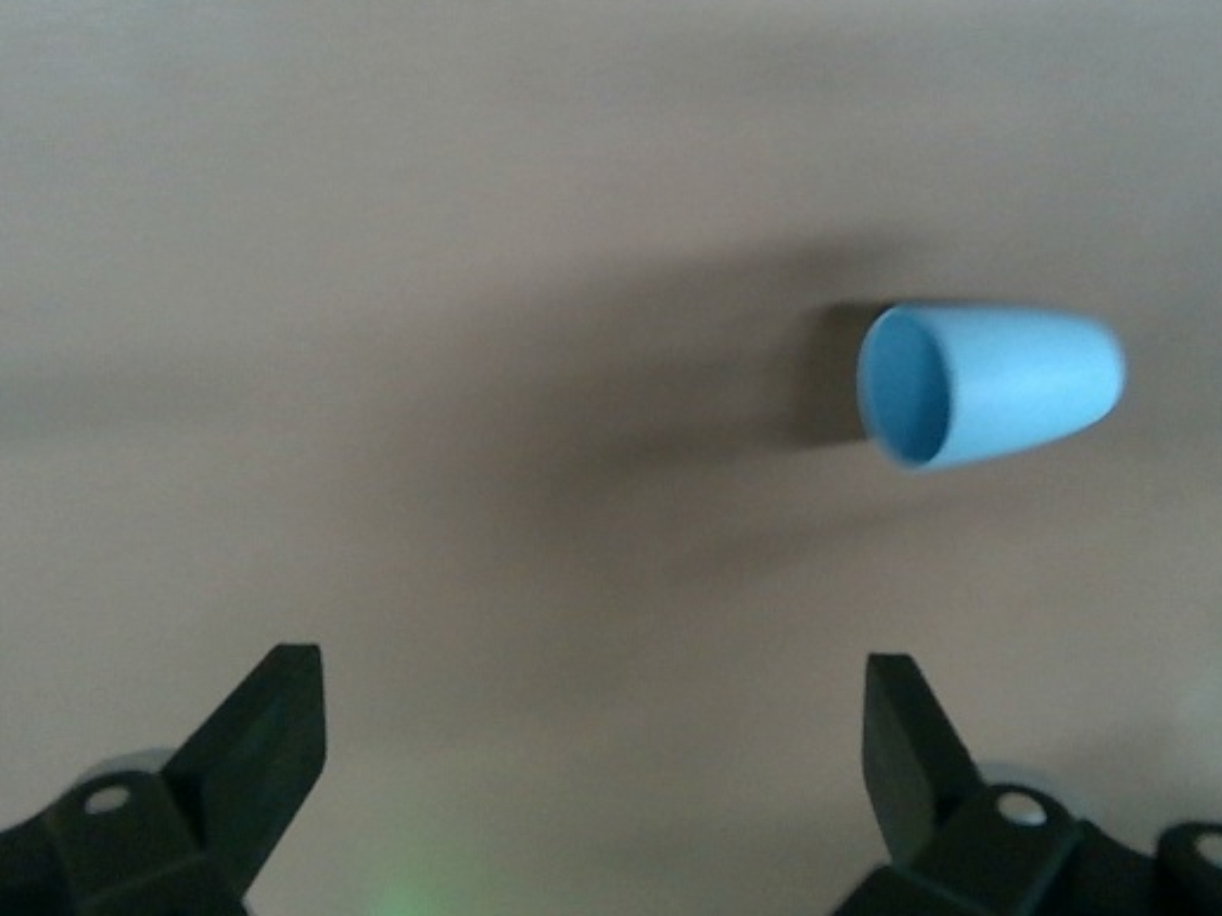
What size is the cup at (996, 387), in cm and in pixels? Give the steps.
Physical span ≈ 12.5 cm
Edge pixels: (857, 387), (1121, 387)
Span in pixels = 1121 - 857 = 264 px
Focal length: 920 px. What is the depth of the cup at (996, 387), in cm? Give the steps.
Distance = focal length × physical span / span in pixels = 920 × 12.5 / 264 = 43.6 cm
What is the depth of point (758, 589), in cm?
50.5
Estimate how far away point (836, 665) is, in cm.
53.9
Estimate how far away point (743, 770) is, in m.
0.554
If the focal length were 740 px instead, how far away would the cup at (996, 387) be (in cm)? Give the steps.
Distance = focal length × physical span / span in pixels = 740 × 12.5 / 264 = 35.0 cm
